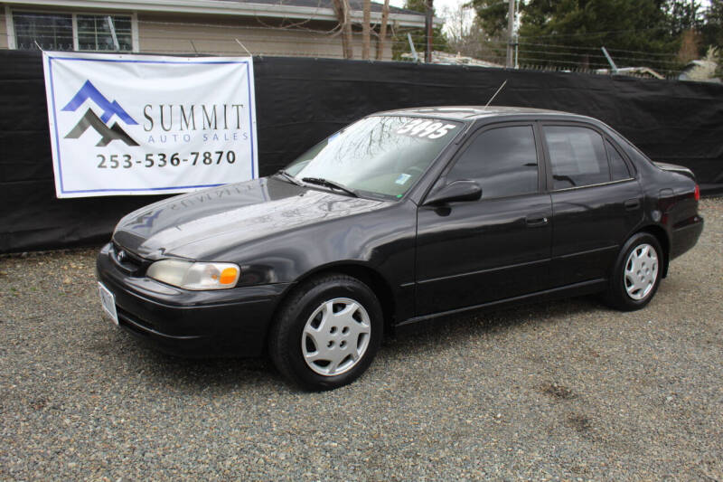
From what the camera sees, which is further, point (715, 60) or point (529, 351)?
point (715, 60)

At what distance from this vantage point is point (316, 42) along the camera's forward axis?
12.9 meters

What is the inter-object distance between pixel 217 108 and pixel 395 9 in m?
8.04

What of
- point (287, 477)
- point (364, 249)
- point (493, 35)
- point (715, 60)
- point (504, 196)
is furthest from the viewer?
point (493, 35)

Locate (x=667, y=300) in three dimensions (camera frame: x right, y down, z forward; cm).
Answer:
(259, 50, 526)

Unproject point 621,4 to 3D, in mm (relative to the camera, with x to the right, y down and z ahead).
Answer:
(11569, -10502, 27688)

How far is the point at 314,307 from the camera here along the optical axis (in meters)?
3.35

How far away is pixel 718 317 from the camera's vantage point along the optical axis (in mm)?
4859

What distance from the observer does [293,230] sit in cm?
339

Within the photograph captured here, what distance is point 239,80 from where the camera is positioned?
6.52 metres

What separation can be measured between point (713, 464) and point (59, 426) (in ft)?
10.3

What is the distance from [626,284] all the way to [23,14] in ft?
37.2

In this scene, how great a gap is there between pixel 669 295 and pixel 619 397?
7.52ft

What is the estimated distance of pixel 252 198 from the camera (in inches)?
159

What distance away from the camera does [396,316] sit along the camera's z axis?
12.2ft

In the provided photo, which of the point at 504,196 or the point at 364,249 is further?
the point at 504,196

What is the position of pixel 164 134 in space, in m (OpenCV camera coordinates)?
(-1.97, -1.07, 6.24)

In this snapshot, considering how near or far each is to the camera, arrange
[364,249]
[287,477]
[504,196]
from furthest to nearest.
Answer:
[504,196]
[364,249]
[287,477]

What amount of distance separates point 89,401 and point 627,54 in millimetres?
31602

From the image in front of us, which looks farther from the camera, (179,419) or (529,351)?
(529,351)

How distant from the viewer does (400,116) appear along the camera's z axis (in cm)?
456

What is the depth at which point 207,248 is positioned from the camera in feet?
10.7

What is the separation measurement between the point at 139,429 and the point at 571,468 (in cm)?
206
